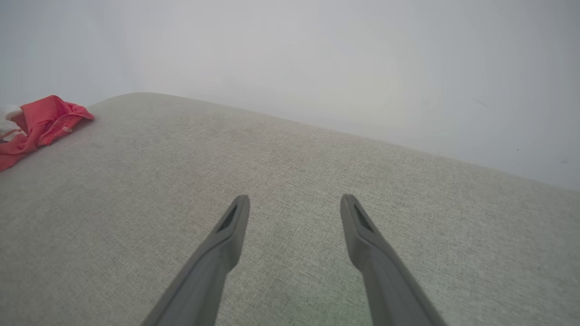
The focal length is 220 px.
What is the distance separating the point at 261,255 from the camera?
180 millimetres

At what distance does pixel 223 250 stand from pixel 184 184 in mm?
193

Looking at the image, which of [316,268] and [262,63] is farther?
[262,63]

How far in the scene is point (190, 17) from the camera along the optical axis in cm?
48.0

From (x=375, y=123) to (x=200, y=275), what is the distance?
0.43 meters

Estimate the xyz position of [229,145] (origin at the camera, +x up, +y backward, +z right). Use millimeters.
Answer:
(23, -305, -82)

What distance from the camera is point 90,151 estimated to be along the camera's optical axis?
1.036ft

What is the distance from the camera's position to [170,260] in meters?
0.18

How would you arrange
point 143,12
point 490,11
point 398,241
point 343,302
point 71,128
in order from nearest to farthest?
point 343,302
point 398,241
point 490,11
point 71,128
point 143,12

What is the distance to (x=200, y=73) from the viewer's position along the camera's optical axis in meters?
0.57

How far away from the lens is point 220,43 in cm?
48.7

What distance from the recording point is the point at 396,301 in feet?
0.20

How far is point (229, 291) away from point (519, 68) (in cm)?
44.0

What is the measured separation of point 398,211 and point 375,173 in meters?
0.06

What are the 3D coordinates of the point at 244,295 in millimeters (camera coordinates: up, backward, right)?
(-95, -158, -32)

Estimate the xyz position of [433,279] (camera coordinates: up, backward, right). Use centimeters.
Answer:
(-8.6, -16.2, 10.5)

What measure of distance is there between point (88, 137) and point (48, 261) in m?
0.23

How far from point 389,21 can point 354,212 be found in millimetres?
353

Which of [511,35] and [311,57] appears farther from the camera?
[311,57]

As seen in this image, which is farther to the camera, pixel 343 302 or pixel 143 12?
pixel 143 12

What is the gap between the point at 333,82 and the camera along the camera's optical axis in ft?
1.40

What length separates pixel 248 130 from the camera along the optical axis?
1.097 feet

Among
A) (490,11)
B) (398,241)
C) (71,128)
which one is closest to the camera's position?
(398,241)
